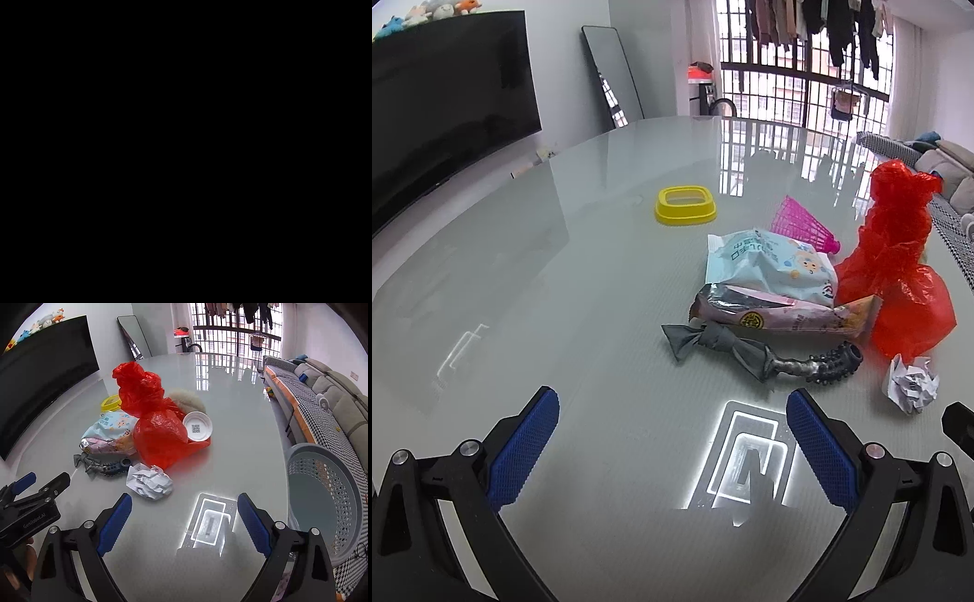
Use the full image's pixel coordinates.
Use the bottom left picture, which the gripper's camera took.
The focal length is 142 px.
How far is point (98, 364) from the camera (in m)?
1.196
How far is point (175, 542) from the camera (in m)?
0.125
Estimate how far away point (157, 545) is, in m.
0.123
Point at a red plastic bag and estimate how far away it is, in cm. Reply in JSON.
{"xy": [159, 432], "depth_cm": 14.5}
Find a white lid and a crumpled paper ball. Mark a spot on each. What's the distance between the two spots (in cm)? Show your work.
White lid: at (198, 429), depth ~ 17.7 cm
Crumpled paper ball: at (149, 481), depth ~ 14.6 cm
Difference across the image ~ 8.2 cm
Depth difference = 17.7 - 14.6 = 3.1 cm
Distance = sqrt(difference across the image**2 + depth difference**2) = sqrt(8.2**2 + 3.1**2) = 8.8 cm
